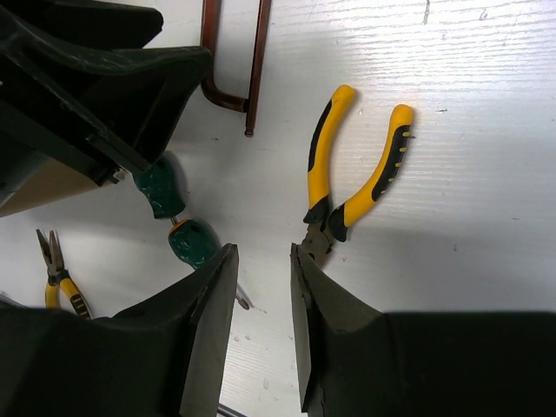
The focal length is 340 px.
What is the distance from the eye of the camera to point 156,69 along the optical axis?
0.578 ft

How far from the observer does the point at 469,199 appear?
0.199m

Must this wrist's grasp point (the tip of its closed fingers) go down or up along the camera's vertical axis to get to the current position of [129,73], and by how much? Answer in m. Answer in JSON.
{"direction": "up", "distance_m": 0.082}

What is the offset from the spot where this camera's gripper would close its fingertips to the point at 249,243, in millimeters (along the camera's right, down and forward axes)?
(-18, 9, 144)

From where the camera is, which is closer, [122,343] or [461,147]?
[122,343]

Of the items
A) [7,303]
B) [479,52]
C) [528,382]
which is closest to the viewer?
[528,382]

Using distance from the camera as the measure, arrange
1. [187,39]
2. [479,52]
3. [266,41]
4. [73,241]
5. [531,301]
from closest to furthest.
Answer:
[479,52] → [531,301] → [266,41] → [187,39] → [73,241]

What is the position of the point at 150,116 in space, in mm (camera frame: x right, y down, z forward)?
(-73, -56, 194)

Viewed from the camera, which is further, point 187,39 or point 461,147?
point 187,39

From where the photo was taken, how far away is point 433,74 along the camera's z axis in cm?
19.0

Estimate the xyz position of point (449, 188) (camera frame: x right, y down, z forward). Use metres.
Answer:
(0.103, -0.015, 0.203)

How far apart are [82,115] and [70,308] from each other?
0.462m

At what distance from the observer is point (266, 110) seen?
9.80 inches

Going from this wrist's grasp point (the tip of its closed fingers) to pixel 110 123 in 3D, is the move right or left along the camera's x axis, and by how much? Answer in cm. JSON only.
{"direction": "left", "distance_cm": 8.0}

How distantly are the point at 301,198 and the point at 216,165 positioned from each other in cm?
8.2

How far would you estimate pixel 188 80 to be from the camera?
202 mm

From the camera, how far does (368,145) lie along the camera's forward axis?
0.720 feet

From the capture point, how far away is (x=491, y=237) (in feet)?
0.654

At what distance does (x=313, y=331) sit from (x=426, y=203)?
0.169 m

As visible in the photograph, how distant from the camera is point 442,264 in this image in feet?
0.715

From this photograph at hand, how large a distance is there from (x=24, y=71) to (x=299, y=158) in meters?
0.165

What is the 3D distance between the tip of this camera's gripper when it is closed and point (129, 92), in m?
0.107

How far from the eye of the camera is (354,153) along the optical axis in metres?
0.225

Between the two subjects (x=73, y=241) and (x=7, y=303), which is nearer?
(x=73, y=241)

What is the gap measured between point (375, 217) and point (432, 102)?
0.259 ft

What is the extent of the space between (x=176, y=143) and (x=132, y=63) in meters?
0.146

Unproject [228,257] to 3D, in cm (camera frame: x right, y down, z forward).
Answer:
(-1.8, 1.6, 12.5)
